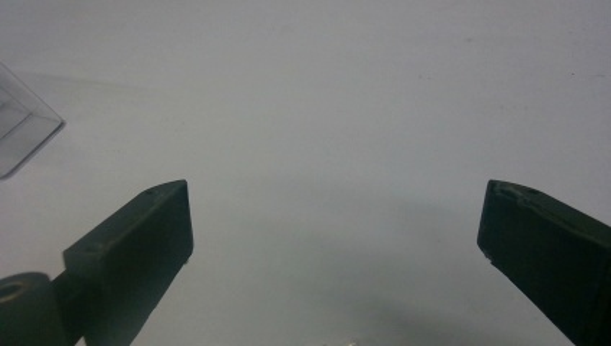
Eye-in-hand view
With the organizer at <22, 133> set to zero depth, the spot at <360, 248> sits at -0.108 m.
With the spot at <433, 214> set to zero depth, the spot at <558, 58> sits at 0.044 m.
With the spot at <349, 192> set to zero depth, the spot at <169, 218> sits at -0.084 m.
